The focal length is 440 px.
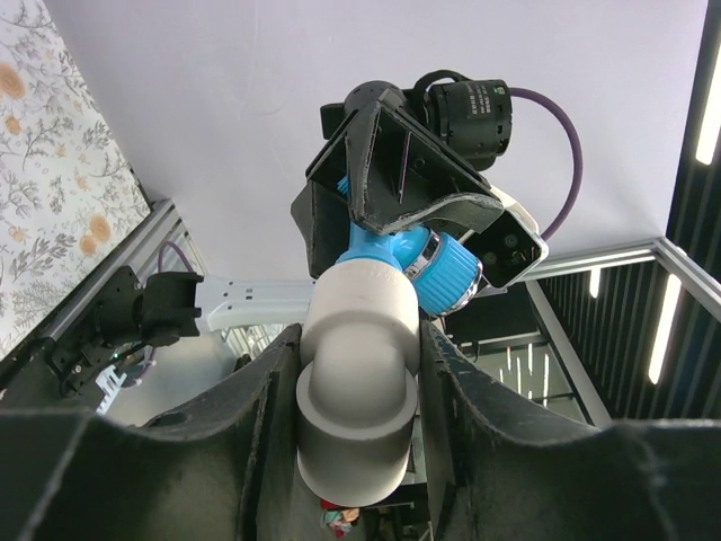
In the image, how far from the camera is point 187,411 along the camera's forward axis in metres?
0.076

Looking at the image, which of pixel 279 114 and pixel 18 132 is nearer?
pixel 18 132

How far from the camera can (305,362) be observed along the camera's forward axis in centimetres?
12.8

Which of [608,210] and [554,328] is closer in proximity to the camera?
[608,210]

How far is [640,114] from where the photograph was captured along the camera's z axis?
72.8cm

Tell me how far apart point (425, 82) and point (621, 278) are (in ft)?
12.260

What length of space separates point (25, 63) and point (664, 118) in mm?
944

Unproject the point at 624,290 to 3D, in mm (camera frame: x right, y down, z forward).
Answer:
(2046, 147, 3483)

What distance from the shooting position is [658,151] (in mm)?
766

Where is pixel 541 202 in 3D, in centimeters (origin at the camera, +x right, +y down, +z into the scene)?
(32.8, -13.1, 83.1)

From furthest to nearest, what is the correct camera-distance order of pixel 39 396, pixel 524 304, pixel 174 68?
pixel 524 304 > pixel 174 68 > pixel 39 396

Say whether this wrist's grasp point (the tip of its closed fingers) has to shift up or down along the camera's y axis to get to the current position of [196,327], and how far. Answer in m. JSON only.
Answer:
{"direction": "down", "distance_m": 0.051}

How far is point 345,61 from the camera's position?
2.268 feet

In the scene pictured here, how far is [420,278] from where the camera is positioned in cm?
21.1

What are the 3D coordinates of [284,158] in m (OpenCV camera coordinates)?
(-0.147, -0.202, 0.785)

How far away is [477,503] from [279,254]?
86.3 cm

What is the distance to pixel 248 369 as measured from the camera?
10.1 cm

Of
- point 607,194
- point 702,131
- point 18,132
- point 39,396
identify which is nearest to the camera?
point 39,396

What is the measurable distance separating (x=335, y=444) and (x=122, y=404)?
2.022 ft

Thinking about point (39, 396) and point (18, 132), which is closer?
point (39, 396)

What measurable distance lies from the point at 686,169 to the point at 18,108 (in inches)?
116.87

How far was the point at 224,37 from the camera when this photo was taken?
671 mm

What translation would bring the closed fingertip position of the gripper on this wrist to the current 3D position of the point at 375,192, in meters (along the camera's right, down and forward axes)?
(0.006, -0.054, 0.040)

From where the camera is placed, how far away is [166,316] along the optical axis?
1.779 ft

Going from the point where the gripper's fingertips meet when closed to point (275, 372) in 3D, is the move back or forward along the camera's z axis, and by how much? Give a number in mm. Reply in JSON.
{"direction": "back", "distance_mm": 50}

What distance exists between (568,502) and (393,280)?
0.313 feet

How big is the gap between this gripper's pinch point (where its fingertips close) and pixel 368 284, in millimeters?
23
